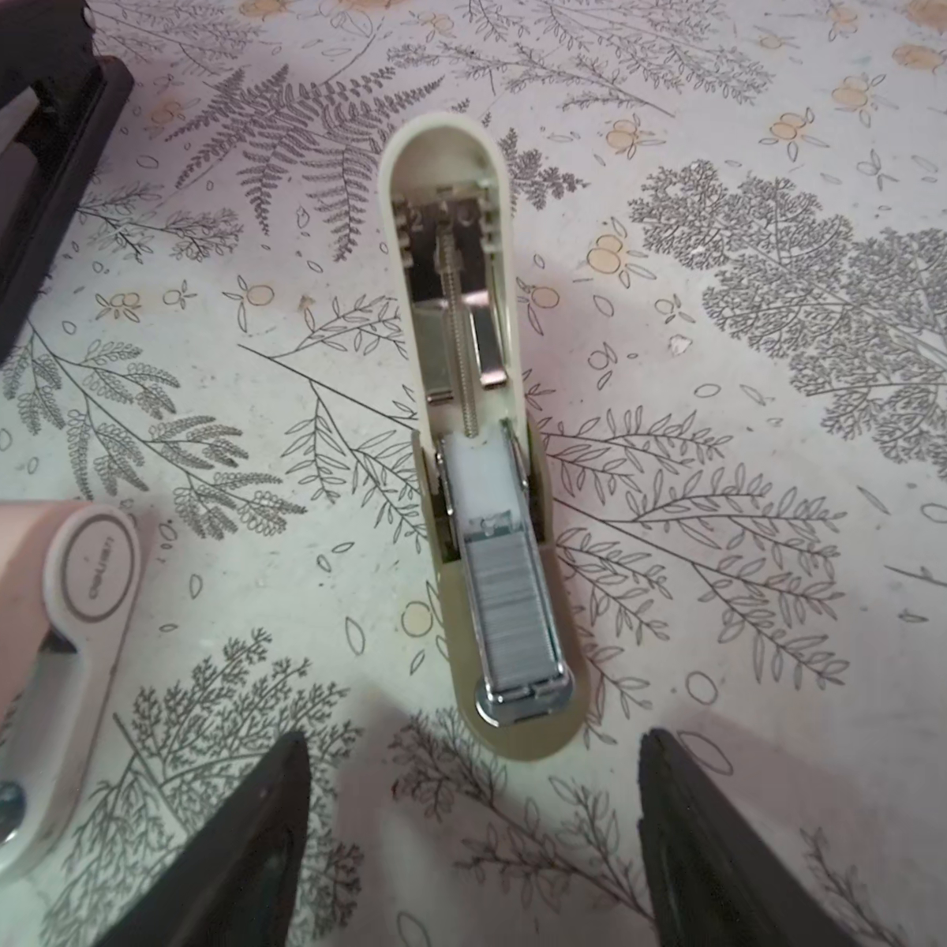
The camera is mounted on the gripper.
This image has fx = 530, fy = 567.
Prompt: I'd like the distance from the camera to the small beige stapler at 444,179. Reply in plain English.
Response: 9 centimeters from the camera.

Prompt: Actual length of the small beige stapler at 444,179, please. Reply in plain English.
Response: Looks like 11 centimeters.

